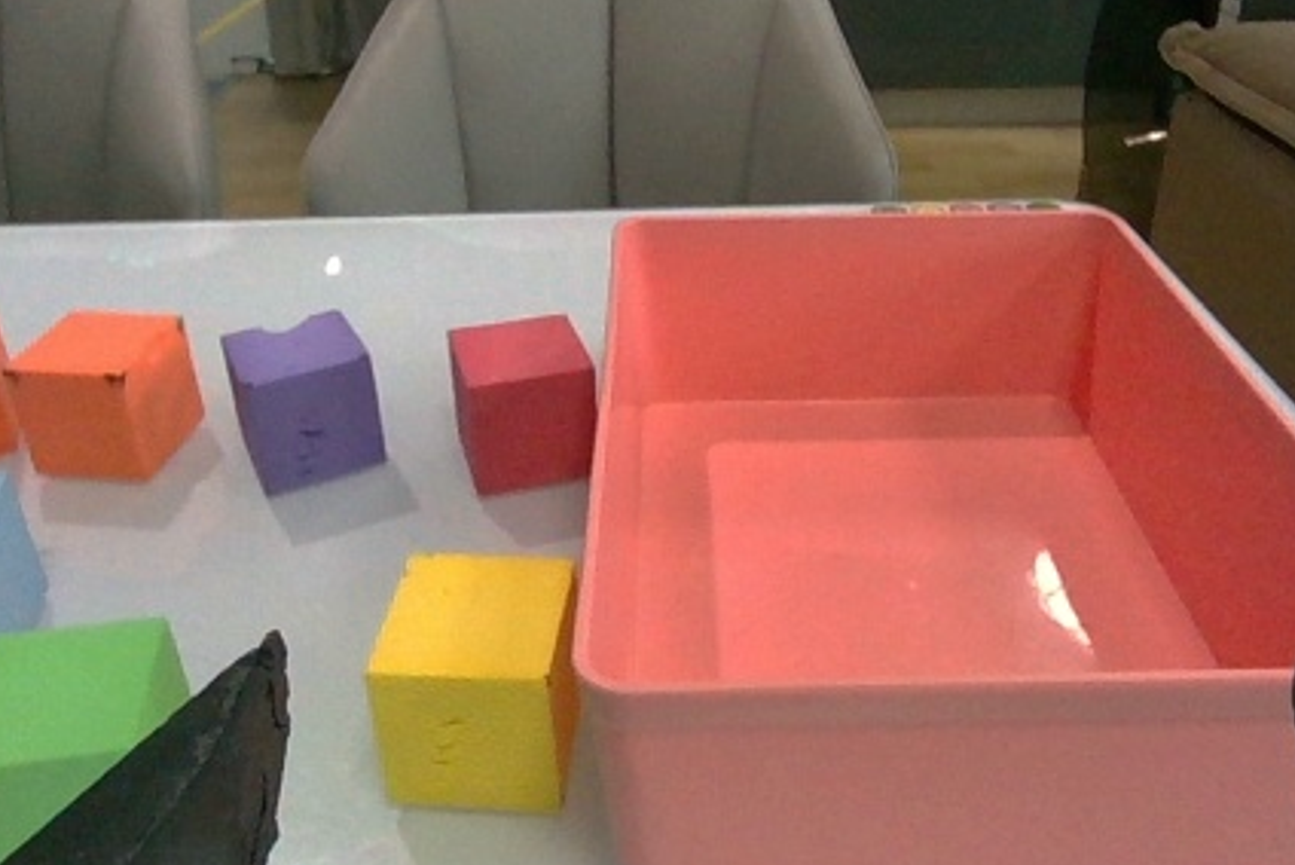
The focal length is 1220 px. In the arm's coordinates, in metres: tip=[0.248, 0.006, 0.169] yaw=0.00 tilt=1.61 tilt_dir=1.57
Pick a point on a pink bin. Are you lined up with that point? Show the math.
Pink bin: at (1009, 701)
Spot straight below the gripper: below the picture
Error right in the picture ~ 0.082 m
Error up in the picture ~ 0.164 m
Picture right, in the arm's axes = (cos(yaw), sin(yaw)) = (cos(0.00), sin(0.00)) = (1.000, 0.000)
Picture up, in the arm's axes = (-sin(yaw), cos(yaw)) = (0.000, 1.000)
Move = error right * picture right + error up * picture up = 0.082 * (1.000, 0.000) + 0.164 * (0.000, 1.000) = (0.082, 0.164) m
Goal = tip + move = (0.248, 0.006) + (0.082, 0.164) = (0.330, 0.170) m
Distance to move = sqrt(0.082**2 + 0.164**2) = 0.183 m
Lined up (within 0.02 m)? 0.183 >= 0.02, so no
